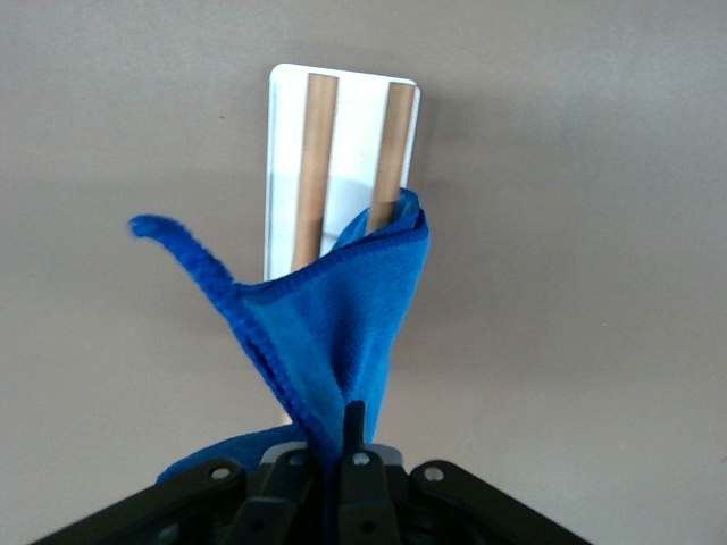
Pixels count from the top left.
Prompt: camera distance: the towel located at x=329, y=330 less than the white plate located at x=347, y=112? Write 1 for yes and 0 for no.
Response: 1

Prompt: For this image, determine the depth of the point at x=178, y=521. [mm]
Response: approx. 96 millimeters

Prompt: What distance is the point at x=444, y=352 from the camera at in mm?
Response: approx. 425 millimeters

